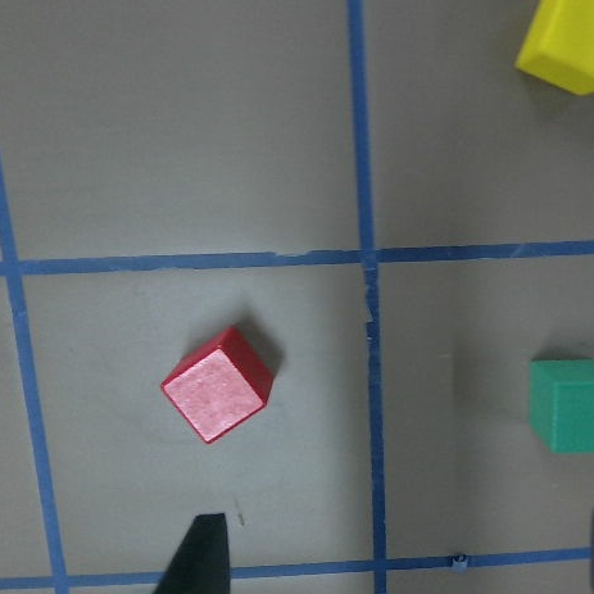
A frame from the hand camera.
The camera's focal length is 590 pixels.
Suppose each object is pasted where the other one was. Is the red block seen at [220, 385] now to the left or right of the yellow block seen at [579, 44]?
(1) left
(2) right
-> (2)
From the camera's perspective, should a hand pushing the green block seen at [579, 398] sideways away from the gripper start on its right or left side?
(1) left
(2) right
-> (1)
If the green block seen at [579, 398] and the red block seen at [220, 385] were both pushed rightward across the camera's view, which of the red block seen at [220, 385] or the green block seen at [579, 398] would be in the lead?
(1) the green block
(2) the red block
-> (1)
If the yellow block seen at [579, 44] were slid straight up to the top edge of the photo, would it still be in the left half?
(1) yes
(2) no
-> (2)
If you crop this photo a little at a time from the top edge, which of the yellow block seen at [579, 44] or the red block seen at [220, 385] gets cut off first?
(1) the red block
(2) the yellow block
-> (2)
